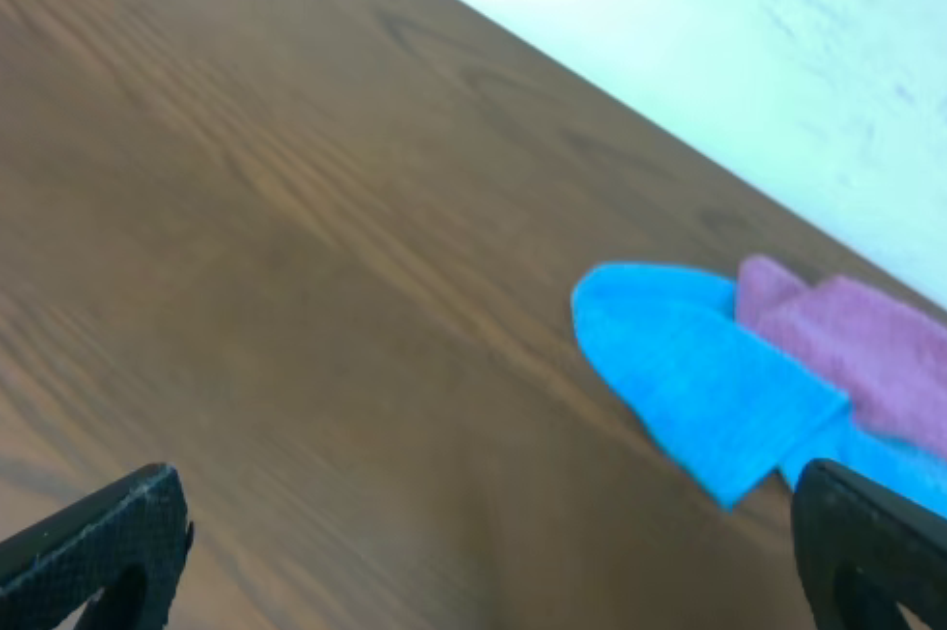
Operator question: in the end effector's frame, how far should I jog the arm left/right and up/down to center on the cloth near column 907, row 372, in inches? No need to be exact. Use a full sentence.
Aligning the claw with the cloth near column 907, row 372 in the gripper's own frame takes 12 in to the right and 6 in down.

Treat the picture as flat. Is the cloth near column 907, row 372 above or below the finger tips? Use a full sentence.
In the picture, the cloth near column 907, row 372 is above the finger tips.

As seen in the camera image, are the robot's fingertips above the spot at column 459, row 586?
Yes.

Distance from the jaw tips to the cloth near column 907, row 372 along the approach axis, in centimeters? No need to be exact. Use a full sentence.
In the gripper's forward direction, the gap from the tips to the cloth near column 907, row 372 measures 29 cm.

